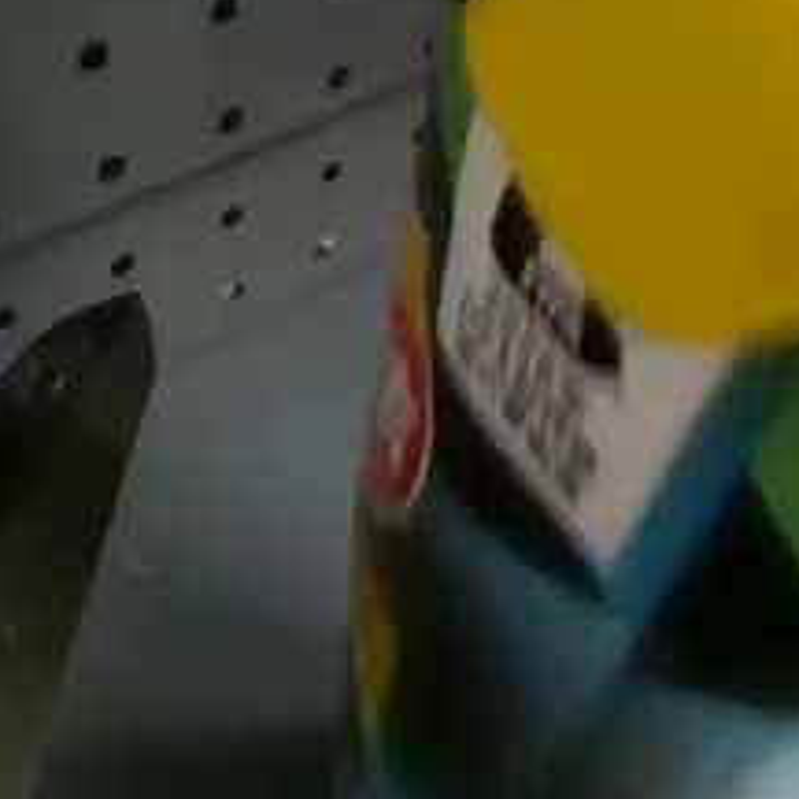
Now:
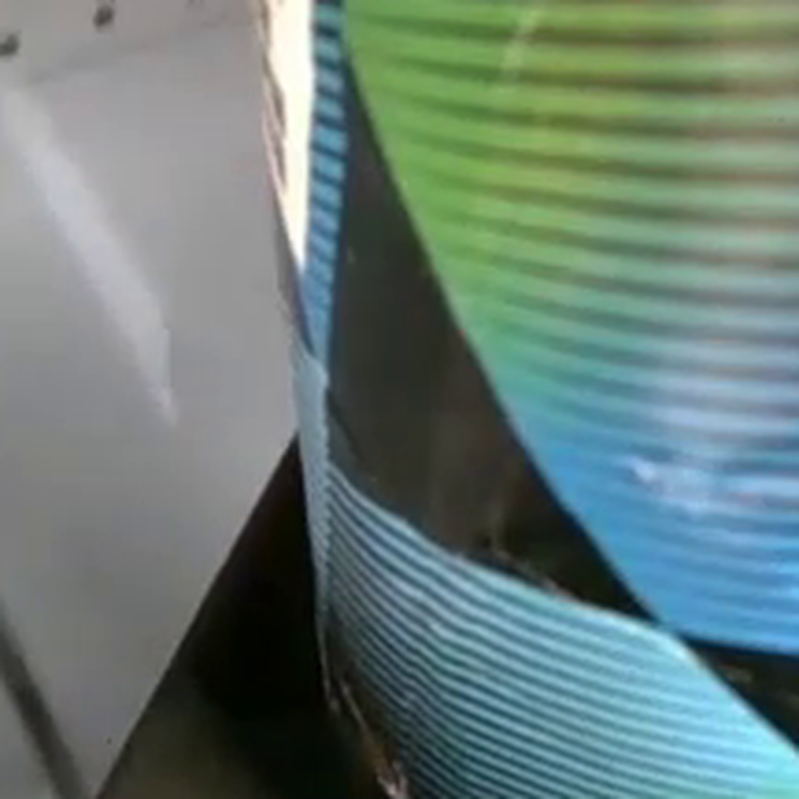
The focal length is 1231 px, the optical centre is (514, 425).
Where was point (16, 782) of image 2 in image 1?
out of view
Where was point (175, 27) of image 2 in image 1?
[213, 335]
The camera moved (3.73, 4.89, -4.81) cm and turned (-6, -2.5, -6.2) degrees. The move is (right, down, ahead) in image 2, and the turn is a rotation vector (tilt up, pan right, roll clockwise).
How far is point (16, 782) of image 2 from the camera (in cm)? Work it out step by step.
Match in image 1: out of view, so can't triangulate
Depth by eye ≈ 21.6 cm
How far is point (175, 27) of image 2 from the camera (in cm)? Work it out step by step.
Match in image 1: (213, 335)
Lens distortion: small
With the camera's turn undone = (213, 335) rotated by (6, 2.5, 6.2) degrees = (284, 176)
Shift in y = 176 - 27 = 149 px
Pixels from centre = 176 - 425 = -249 px
Depth = (focal length * move down - pixels from centre * move ahead) / shift = (1231 * 4.89 - (-249) * (-4.81)) / 149 = (6019.59 - 1197.69) / 149 = 4821.9 / 149 = 32.4 cm
